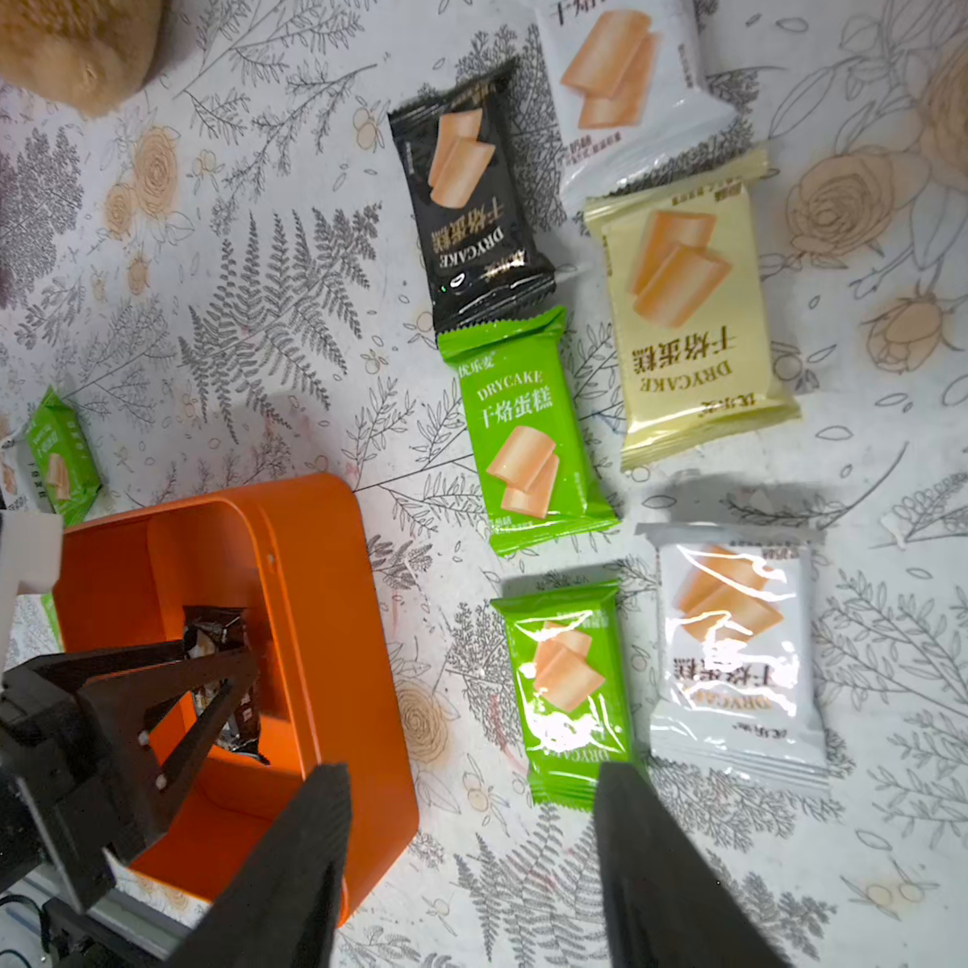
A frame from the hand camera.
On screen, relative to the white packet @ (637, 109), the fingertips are lower.
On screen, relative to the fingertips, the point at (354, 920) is lower.
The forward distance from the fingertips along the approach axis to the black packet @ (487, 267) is 144 mm.
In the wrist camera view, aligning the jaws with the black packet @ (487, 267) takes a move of 4 mm to the right and 66 mm up.
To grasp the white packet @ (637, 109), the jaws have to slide right.
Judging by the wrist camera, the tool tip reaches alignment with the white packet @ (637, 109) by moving up.
